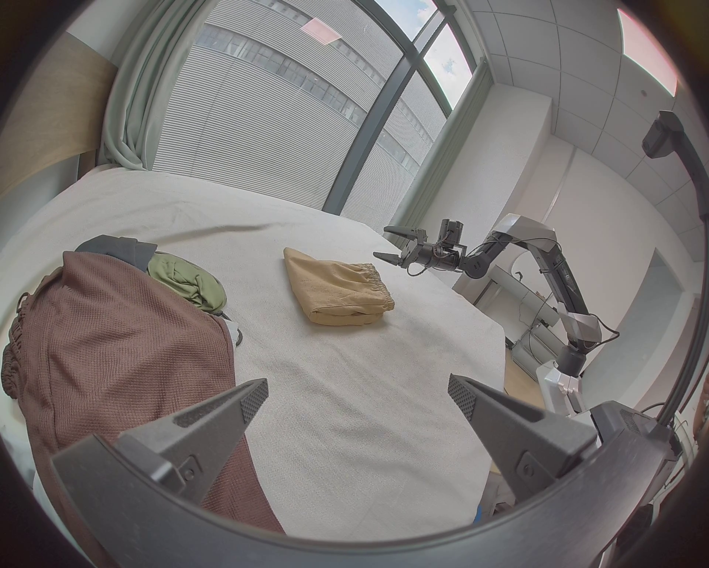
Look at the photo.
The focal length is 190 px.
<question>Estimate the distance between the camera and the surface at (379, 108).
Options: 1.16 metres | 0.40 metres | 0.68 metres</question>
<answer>1.16 metres</answer>
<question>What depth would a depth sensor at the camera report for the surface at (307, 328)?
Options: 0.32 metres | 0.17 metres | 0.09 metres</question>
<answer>0.32 metres</answer>
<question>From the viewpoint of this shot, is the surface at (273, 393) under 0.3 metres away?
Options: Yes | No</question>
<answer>Yes</answer>
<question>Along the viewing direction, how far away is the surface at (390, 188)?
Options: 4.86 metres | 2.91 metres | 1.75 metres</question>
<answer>1.75 metres</answer>
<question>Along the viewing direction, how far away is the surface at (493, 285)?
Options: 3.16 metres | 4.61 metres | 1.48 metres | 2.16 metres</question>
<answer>2.16 metres</answer>
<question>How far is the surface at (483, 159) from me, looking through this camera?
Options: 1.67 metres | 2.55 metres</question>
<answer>1.67 metres</answer>
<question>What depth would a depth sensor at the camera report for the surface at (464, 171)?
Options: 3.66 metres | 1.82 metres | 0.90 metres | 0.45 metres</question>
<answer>1.82 metres</answer>
